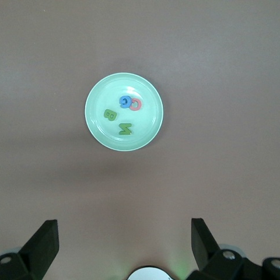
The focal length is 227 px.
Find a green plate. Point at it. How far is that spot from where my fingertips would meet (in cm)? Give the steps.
Where the fingertips would meet: pixel (124, 223), depth ~ 16.4 cm
Green plate: pixel (105, 94), depth ~ 58.2 cm
Ahead = object depth - fingertip depth = 58.2 - 16.4 = 41.8 cm
Right of the fingertips ~ -7.7 cm
Down from the fingertips ~ -18.0 cm
Total distance = sqrt(ahead**2 + right**2 + down**2) = sqrt(41.8**2 + (-7.7)**2 + (-18.0)**2) = 46.2 cm
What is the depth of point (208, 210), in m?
0.645
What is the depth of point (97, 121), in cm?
59.0
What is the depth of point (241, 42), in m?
0.549
